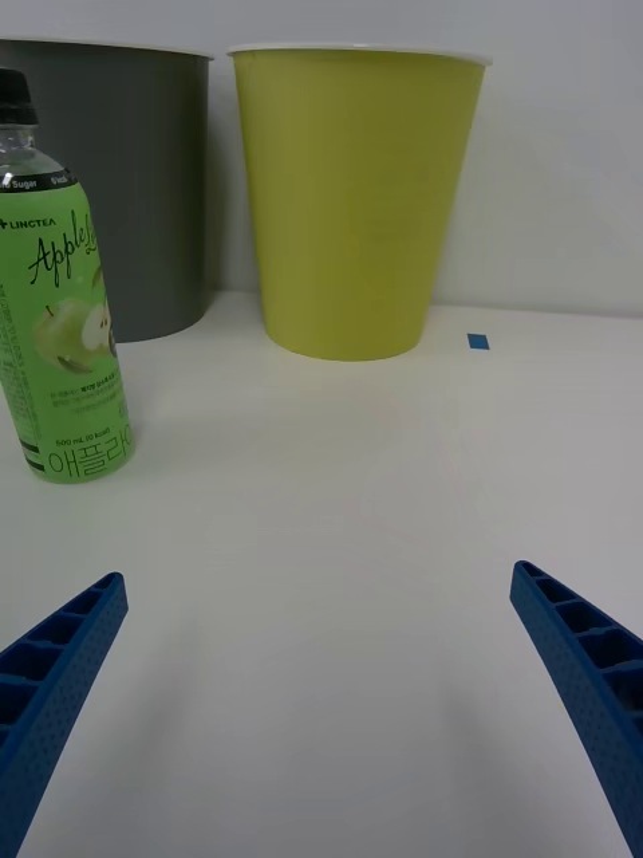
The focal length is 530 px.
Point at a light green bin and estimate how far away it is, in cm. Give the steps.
Location: (355, 201)
Edge pixels: (353, 360), (358, 46)
Span in the image = √((358 - 353)² + (360 - 46)²) = 314 px
Physical span ≈ 23.0 cm
Distance from the camera = focal length · physical span / span in the image = 530 · 23.0 / 314 = 38.8 cm
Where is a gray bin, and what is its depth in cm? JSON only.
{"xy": [141, 187], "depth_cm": 42.3}
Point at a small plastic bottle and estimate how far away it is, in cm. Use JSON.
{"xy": [63, 288], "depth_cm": 25.5}
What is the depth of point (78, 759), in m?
0.189
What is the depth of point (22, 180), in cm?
22.9
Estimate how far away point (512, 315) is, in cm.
59.1
